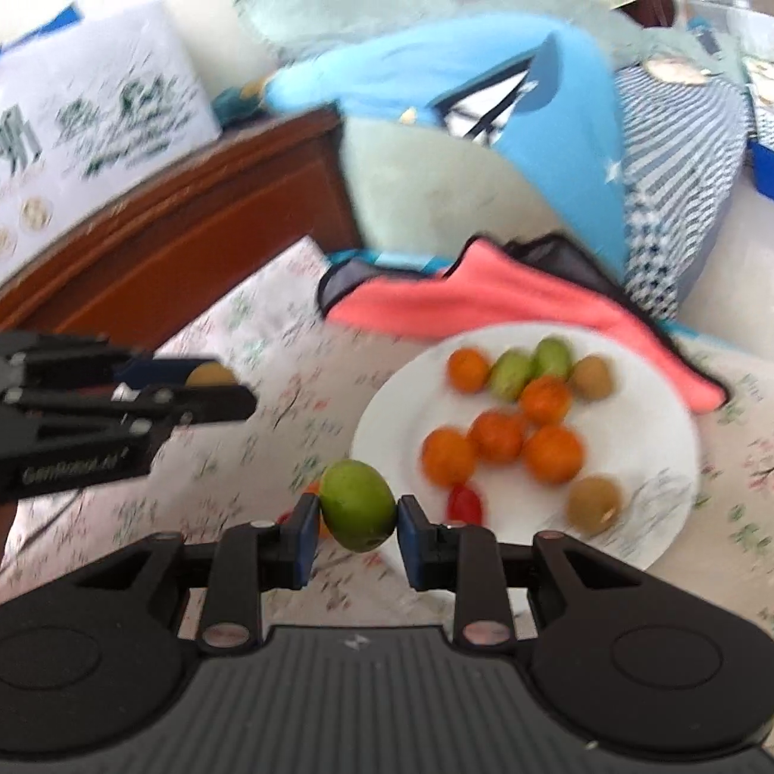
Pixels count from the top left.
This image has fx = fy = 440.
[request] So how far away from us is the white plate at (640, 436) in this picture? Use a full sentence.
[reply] The estimated depth of the white plate at (640, 436) from the camera is 21.5 cm.
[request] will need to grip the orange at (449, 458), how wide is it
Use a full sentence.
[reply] A gripper closing on the orange at (449, 458) needs an opening of about 3.2 cm.
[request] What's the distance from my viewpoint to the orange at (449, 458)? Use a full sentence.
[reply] From the look of it, the orange at (449, 458) is 22.3 cm from the camera.
